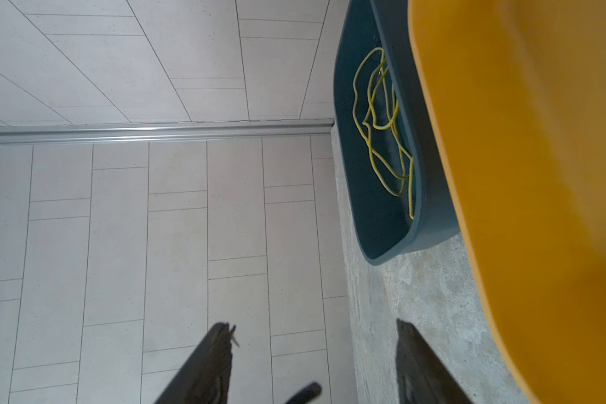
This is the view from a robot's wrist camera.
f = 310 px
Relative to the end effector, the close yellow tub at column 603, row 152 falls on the right.
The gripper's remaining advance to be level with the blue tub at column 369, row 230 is 8.3 in.
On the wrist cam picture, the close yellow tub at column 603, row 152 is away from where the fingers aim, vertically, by 1.0 in up.
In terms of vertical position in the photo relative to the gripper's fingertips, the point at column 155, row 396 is further down.
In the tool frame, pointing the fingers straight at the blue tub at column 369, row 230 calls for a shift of 2.6 in right and 5.0 in down.
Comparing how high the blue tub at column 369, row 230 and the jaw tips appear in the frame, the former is higher.
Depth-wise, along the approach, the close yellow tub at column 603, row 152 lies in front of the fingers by 2.8 in.
